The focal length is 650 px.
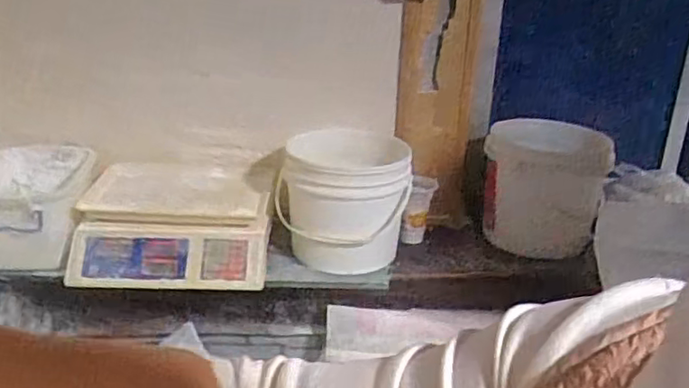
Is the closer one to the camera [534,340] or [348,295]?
[534,340]

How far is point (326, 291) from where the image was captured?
125.6 centimetres

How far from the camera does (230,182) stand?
4.380 feet

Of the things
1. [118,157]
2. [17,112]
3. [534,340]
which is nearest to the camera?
[534,340]

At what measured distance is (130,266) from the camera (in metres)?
1.125

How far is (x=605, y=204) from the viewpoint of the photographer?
1389mm

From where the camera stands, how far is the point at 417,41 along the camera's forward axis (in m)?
1.315

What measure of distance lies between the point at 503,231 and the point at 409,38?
0.439 m

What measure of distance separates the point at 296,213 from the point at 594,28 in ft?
2.680

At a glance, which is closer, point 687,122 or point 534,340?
point 534,340

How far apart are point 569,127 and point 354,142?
18.98 inches

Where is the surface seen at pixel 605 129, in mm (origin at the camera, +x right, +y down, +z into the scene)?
(569, -140, 1416)

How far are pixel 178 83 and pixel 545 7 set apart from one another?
0.804m

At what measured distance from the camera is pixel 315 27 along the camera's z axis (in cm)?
127.6

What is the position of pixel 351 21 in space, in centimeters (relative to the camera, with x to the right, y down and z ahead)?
(1.4, -34.5, 129.9)

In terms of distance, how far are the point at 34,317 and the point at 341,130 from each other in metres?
0.696

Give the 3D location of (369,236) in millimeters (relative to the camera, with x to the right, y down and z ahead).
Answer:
(45, 78, 1185)

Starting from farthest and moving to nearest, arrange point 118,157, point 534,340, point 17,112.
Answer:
point 118,157, point 17,112, point 534,340

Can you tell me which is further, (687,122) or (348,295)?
(687,122)

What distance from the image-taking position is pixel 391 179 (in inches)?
45.53

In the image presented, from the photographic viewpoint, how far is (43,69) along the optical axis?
1.189m

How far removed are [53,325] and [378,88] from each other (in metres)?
0.871

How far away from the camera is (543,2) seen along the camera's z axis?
1423mm
